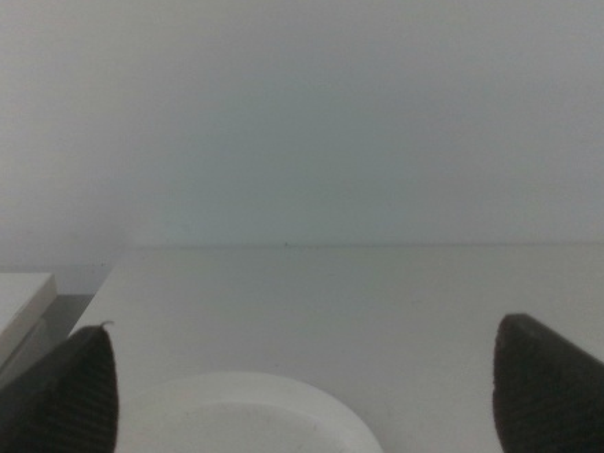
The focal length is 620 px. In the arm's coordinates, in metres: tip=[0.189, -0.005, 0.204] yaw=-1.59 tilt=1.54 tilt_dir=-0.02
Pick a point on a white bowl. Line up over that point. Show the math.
White bowl: at (246, 419)
Going straight down, the gripper lands: below the image
Gap right in the image ≈ -0.028 m
Gap up in the image ≈ 0.225 m
Image right, in the arm's axes = (cos(yaw), sin(yaw)) = (cos(-1.59), sin(-1.59)) = (-0.019, -1.000)
Image up, in the arm's axes = (-sin(yaw), cos(yaw)) = (1.000, -0.019)
Move = gap right × image right + gap up × image up = -0.028 × (-0.019, -1.000) + 0.225 × (1.000, -0.019) = (0.226, 0.024) m
New position = tip + move = (0.189, -0.005) + (0.226, 0.024) = (0.415, 0.019) m
Distance to move = √(0.226² + 0.024²) = 0.227 m
Lined up already (within 0.02 m)? 0.227 ≥ 0.02, so no
